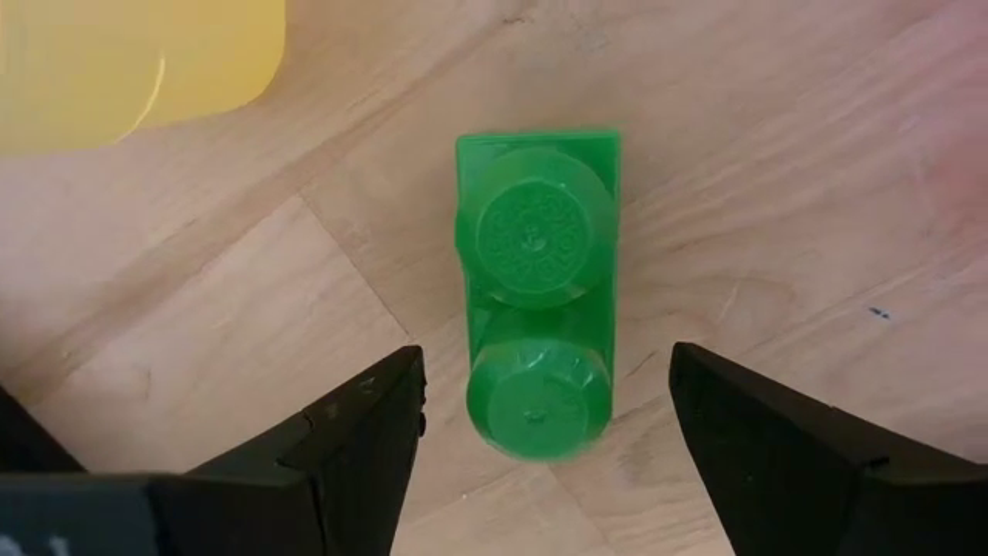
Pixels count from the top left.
Q1. Robot, how far are your fingertips from the green two-stud block at pixel (537,294)?
A1. 1.3 inches

